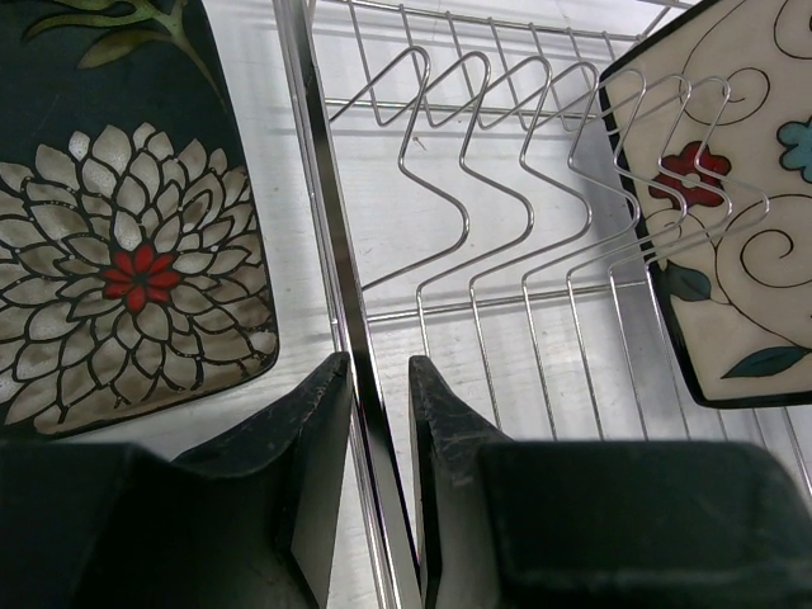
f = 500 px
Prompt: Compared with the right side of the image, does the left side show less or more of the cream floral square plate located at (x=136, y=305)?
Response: more

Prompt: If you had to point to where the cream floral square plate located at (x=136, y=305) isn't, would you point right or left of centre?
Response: right

